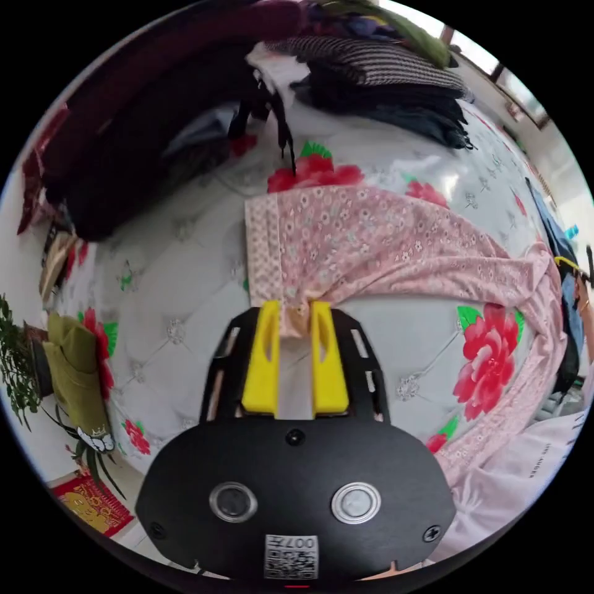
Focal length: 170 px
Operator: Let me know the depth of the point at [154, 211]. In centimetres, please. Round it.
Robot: about 21 centimetres
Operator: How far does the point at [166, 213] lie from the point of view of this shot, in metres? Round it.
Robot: about 0.21 metres
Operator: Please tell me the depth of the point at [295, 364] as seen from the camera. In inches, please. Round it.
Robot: about 7 inches
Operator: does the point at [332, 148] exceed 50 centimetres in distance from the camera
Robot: no
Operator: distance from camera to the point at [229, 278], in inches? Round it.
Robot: about 8 inches
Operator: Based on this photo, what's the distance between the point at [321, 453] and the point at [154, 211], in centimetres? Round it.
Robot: about 36 centimetres
